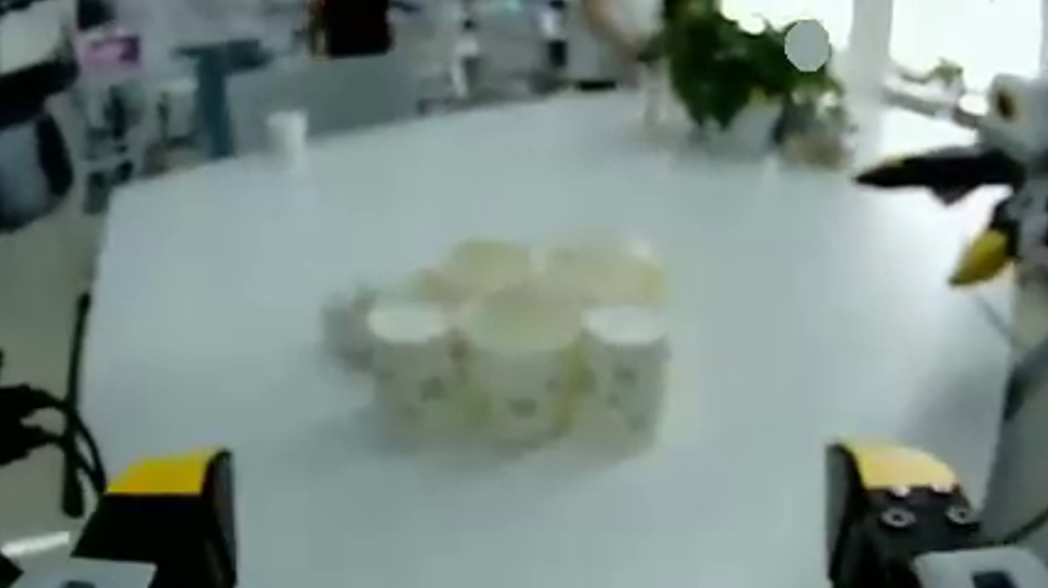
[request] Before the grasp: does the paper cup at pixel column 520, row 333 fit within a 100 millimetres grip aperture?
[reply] Yep
